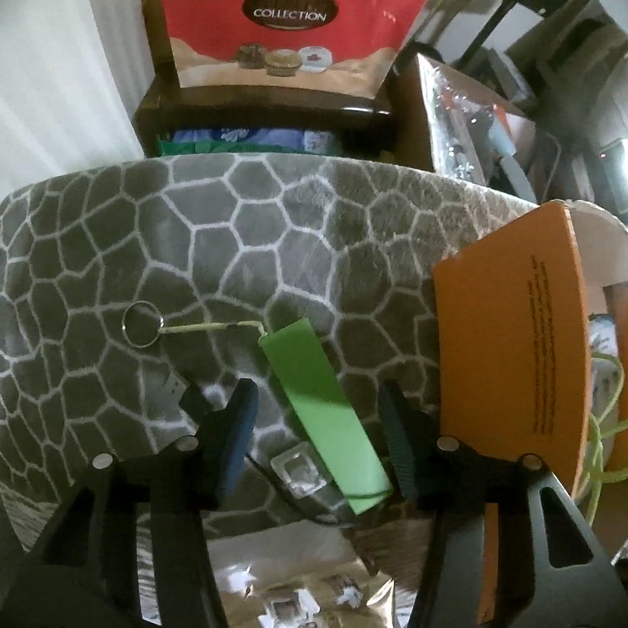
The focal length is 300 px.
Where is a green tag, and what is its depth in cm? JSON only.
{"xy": [297, 358], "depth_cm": 12.2}
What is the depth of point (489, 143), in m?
0.410
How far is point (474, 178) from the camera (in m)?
0.396
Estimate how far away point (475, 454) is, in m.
0.070
